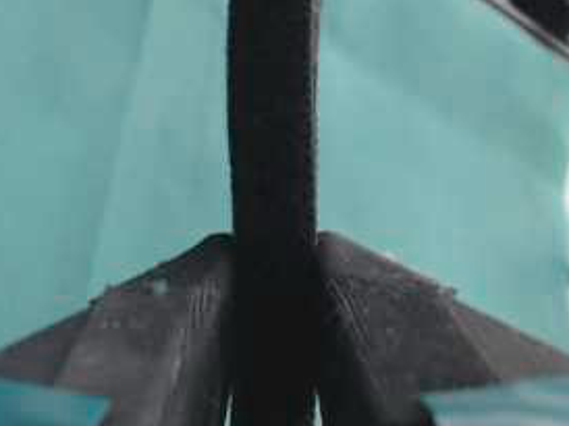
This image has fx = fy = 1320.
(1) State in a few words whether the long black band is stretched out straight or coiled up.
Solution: Stretched out straight
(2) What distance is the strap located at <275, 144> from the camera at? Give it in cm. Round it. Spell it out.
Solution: fifteen centimetres
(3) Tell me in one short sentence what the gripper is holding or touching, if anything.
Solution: The gripper's dark fingers appear to be around or touching a black strap-like band.
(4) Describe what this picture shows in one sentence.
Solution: A blurry close-up shows a long black strap-like band running down the middle over a teal surface, with dark gripper fingers on either side at the bottom and a dark object in the top right corner.
